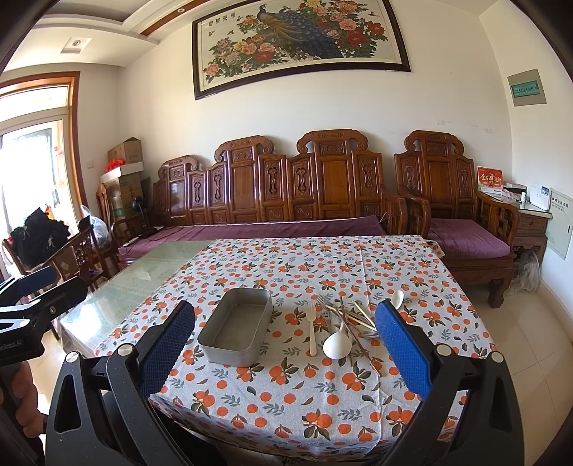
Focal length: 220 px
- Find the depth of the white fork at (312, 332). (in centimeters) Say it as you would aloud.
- forty-six centimetres
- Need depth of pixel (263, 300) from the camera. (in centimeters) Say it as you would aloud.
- fifty-seven centimetres
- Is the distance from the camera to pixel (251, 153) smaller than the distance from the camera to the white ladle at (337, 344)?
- no
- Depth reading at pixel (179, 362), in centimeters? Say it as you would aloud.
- forty centimetres
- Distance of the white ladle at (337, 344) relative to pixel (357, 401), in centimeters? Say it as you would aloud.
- twelve centimetres
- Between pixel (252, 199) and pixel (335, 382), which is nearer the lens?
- pixel (335, 382)
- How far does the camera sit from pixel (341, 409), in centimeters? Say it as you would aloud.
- twenty-eight centimetres
